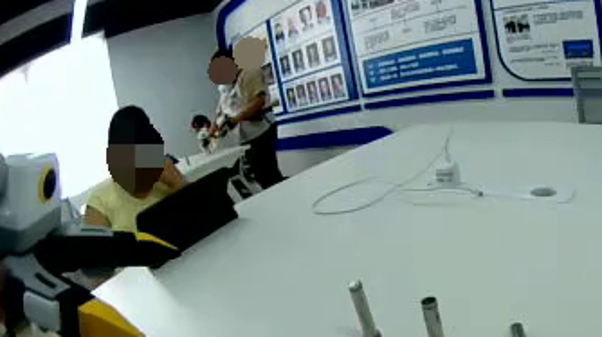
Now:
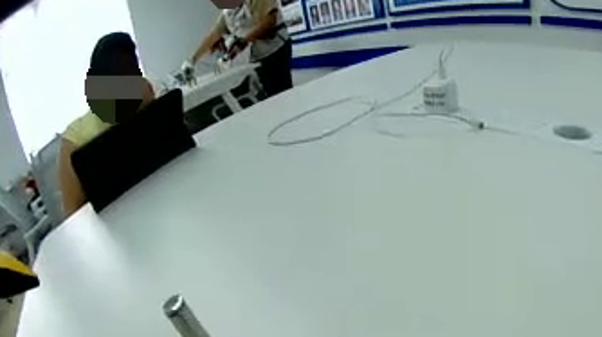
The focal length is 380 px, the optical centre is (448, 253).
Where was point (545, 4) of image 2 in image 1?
[505, 78]
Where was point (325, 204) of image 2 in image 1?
[392, 249]
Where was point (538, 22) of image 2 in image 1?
[500, 95]
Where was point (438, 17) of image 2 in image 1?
[409, 96]
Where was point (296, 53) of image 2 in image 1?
[280, 134]
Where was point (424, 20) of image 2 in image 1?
[395, 100]
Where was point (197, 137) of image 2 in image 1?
[238, 209]
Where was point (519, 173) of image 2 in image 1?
[514, 221]
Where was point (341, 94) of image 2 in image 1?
[359, 175]
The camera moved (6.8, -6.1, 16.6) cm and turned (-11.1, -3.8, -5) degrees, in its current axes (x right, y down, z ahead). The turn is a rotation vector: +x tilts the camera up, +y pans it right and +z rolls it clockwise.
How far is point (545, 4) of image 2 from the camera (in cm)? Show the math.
Same point in image 1: (505, 78)
Lens distortion: too large to triangulate
Estimated depth ≈ 177.2 cm
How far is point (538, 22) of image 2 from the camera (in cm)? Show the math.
Same point in image 1: (500, 95)
Lens distortion: too large to triangulate
Estimated depth ≈ 187.7 cm
